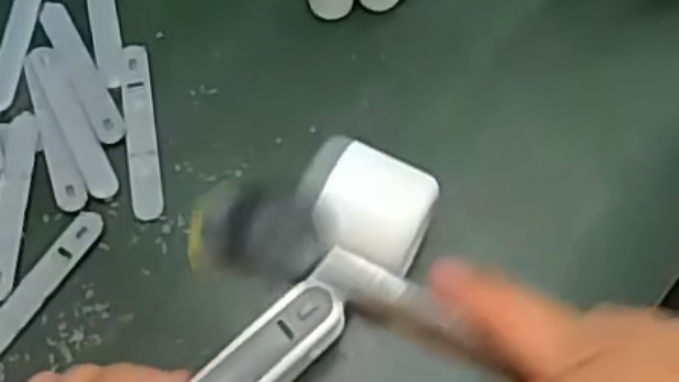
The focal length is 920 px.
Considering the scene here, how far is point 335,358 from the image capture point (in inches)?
16.53

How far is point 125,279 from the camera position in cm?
44.0

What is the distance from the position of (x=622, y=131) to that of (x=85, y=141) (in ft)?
0.88

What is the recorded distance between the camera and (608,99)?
1.543 ft

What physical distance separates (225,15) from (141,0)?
4.7 cm

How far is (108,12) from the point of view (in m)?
0.49

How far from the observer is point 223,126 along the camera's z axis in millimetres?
466

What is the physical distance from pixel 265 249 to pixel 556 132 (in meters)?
0.15

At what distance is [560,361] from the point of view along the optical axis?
0.27 m

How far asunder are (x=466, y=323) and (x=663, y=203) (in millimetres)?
208

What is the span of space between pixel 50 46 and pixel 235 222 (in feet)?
0.47

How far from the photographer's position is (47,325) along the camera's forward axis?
0.43 m

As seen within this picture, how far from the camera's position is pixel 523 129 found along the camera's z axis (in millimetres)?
453

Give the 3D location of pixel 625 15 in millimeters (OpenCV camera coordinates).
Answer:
(152, -94, 492)

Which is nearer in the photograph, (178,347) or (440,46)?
(178,347)

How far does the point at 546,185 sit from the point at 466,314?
0.17m

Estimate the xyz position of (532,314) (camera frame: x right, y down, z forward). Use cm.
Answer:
(5.5, 3.5, 27.1)

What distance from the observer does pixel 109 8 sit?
1.609 ft

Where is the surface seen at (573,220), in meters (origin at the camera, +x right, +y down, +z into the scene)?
(0.106, 0.012, 0.427)
